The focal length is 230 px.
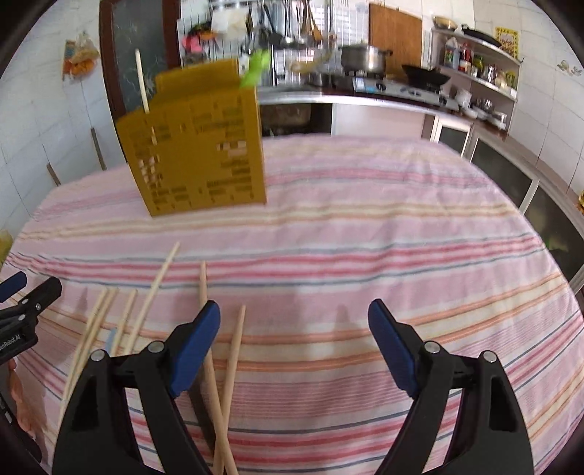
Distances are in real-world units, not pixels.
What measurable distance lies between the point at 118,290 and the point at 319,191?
0.24m

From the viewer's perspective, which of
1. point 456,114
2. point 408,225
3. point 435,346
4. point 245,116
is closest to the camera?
point 435,346

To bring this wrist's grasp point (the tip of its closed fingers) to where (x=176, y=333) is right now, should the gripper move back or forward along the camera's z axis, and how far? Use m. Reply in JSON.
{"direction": "back", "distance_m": 0.048}

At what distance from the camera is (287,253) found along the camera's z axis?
194mm

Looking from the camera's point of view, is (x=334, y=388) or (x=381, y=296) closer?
(x=334, y=388)

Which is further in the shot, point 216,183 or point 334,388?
point 216,183

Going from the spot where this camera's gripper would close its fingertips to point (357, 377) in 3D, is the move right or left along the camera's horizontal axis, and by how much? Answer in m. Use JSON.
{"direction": "right", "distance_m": 0.040}

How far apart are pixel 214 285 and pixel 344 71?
49.66 inches

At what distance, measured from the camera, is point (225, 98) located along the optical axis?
0.17m

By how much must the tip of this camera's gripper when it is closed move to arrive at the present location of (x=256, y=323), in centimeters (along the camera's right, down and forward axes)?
(-2.7, 2.2, 2.1)

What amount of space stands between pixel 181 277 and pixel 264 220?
100mm

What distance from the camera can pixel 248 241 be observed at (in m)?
0.21

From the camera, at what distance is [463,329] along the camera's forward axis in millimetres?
129

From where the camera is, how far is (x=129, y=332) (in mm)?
136

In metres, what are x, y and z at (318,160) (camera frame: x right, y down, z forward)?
(0.037, -0.114, 0.310)

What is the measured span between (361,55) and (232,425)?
129.4 centimetres

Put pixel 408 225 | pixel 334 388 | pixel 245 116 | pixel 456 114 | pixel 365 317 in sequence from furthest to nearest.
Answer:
pixel 456 114 → pixel 408 225 → pixel 245 116 → pixel 365 317 → pixel 334 388

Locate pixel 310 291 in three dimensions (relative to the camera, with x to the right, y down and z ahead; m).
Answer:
(0.013, 0.039, 0.167)

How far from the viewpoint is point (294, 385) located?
0.12 metres

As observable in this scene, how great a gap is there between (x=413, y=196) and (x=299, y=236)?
0.16 meters

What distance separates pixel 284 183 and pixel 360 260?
0.14 metres

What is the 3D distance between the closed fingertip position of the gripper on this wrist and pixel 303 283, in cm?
4.4

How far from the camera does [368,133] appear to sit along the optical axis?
985mm

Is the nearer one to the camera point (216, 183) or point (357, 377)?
point (357, 377)

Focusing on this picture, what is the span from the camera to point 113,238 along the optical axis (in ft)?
0.70

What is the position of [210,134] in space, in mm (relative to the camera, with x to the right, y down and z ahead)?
(-79, -101, 189)

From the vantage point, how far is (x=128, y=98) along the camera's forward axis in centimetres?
103.6
